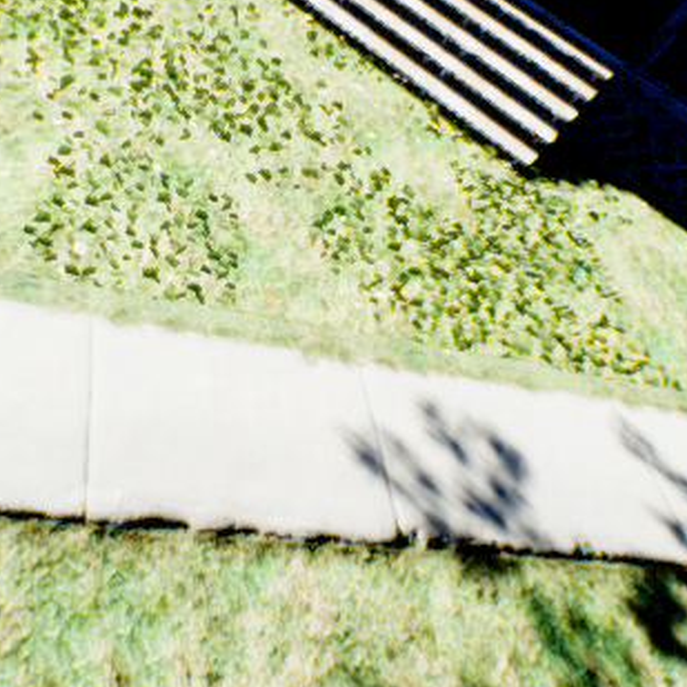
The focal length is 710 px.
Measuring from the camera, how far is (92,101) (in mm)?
5212

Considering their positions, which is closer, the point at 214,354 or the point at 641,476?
the point at 214,354

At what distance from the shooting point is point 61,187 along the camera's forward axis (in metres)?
4.55

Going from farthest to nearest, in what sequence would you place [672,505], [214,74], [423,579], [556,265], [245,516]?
[556,265], [214,74], [672,505], [423,579], [245,516]

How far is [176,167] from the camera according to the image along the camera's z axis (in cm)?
525

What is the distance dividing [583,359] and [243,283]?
115 inches

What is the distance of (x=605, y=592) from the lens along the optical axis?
189 inches

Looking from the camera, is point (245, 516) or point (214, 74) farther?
point (214, 74)

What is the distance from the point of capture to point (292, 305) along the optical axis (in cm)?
502

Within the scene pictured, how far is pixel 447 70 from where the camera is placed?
25.6 feet

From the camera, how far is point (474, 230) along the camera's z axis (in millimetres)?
6758

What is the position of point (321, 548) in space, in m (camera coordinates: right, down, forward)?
(-0.15, 1.01, 3.97)

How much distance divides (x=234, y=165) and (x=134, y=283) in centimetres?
167

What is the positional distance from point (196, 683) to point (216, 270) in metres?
2.50

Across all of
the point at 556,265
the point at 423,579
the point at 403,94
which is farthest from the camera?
the point at 403,94

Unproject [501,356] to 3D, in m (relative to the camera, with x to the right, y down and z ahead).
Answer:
(1.14, 0.04, 5.81)

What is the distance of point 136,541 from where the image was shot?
3.46 meters

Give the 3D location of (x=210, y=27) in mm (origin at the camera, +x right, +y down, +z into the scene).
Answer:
(-1342, -3231, 6735)

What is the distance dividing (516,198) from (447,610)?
455cm

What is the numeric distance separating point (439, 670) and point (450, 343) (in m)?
2.33

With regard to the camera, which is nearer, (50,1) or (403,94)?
(50,1)

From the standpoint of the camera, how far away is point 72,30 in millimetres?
5515

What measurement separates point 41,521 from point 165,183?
2.65m
